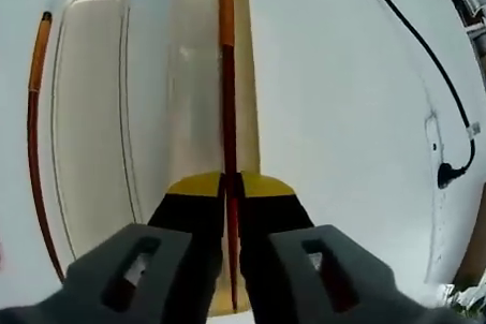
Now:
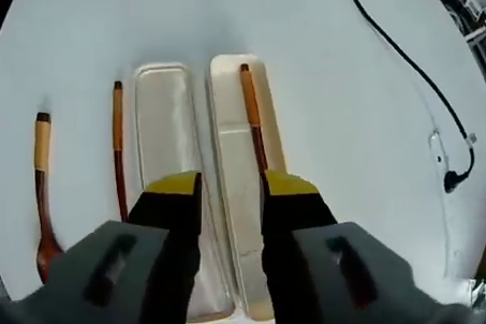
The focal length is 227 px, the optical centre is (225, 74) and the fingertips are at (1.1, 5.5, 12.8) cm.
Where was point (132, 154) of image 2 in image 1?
[48, 94]
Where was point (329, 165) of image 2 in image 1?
[305, 126]
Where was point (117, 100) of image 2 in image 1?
[43, 34]
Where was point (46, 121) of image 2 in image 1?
out of view
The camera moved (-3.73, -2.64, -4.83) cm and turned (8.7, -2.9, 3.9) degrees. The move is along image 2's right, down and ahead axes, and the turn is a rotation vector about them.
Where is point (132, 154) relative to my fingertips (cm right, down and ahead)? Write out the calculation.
Match in image 1: (48, 94)
Lens distortion: too large to triangulate
Depth: about 17.3 cm
Right of the camera: about -7.9 cm
Down from the camera: about 6.8 cm
From the fingertips = (right, down, depth) - fingertips = (-7.9, 6.8, 17.3) - (1.1, 5.5, 12.8) = (-9.0, 1.3, 4.5) cm
Between the fingers? no
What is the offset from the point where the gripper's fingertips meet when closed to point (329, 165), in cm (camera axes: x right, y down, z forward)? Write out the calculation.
Match in image 1: (305, 126)
Lens distortion: too large to triangulate
Depth: about 19.5 cm
Right of the camera: about 10.4 cm
Down from the camera: about 9.1 cm
From the fingertips = (right, down, depth) - fingertips = (10.4, 9.1, 19.5) - (1.1, 5.5, 12.8) = (9.3, 3.6, 6.7) cm
Between the fingers? no
